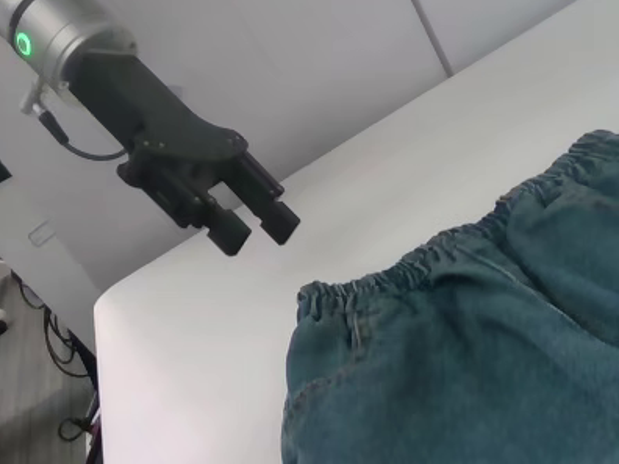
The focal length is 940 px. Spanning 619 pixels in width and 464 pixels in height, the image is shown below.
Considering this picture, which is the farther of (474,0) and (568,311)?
(474,0)

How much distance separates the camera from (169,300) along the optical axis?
796mm

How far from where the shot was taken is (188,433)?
23.59 inches

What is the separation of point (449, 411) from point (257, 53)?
0.465 metres

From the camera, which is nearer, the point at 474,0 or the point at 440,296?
the point at 440,296

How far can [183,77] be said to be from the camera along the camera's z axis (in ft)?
2.775

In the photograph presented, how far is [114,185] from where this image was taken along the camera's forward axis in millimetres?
883

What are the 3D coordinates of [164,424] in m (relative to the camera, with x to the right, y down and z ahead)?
(-0.095, 0.126, 0.624)

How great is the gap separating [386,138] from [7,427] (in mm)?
2015

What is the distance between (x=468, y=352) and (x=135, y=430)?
0.251 meters

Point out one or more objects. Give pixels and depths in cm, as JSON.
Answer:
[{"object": "waist", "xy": [457, 255], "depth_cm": 58.1}]

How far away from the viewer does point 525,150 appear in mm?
684

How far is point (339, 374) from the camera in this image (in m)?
0.547

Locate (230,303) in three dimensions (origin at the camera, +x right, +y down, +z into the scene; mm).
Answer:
(-61, 55, 727)

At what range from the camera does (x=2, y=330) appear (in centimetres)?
325.3

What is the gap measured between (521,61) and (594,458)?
1.671ft

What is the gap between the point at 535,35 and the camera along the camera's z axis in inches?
34.69

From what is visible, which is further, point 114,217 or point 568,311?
point 114,217
